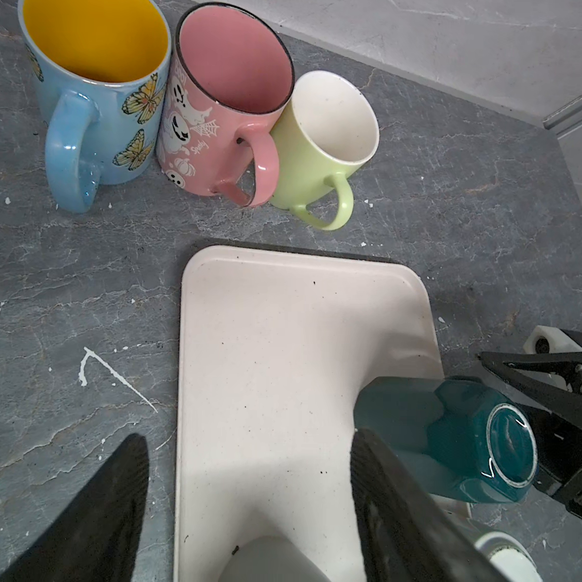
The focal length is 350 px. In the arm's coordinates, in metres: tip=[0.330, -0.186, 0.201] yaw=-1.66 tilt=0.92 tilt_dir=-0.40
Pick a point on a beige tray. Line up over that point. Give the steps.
Beige tray: pixel (294, 326)
Going straight down, the gripper lands at: (157, 429)
Offset right in the picture ~ 0.115 m
Offset up in the picture ~ 0.079 m
Picture right, in the arm's axes = (cos(yaw), sin(yaw)) = (cos(-1.66), sin(-1.66)) = (-0.089, -0.996)
Picture up, in the arm's axes = (-sin(yaw), cos(yaw)) = (0.996, -0.089)
Move = offset right * picture right + offset up * picture up = 0.115 * (-0.089, -0.996) + 0.079 * (0.996, -0.089) = (0.068, -0.122) m
Goal = tip + move = (0.330, -0.186) + (0.068, -0.122) = (0.398, -0.308) m
Distance to move = sqrt(0.068**2 + (-0.122)**2) = 0.140 m
Lined up to begin with (within 0.02 m)? 0.140 >= 0.02, so no
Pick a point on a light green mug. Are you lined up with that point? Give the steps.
Light green mug: pixel (325, 132)
Going straight down, the gripper lands at: (157, 429)
Offset right in the picture ~ 0.121 m
Offset up in the picture ~ 0.238 m
Picture right, in the arm's axes = (cos(yaw), sin(yaw)) = (cos(-1.66), sin(-1.66)) = (-0.089, -0.996)
Picture up, in the arm's axes = (-sin(yaw), cos(yaw)) = (0.996, -0.089)
Move = offset right * picture right + offset up * picture up = 0.121 * (-0.089, -0.996) + 0.238 * (0.996, -0.089) = (0.226, -0.142) m
Goal = tip + move = (0.330, -0.186) + (0.226, -0.142) = (0.556, -0.328) m
Distance to move = sqrt(0.226**2 + (-0.142)**2) = 0.267 m
Lined up (within 0.02 m)? 0.267 >= 0.02, so no
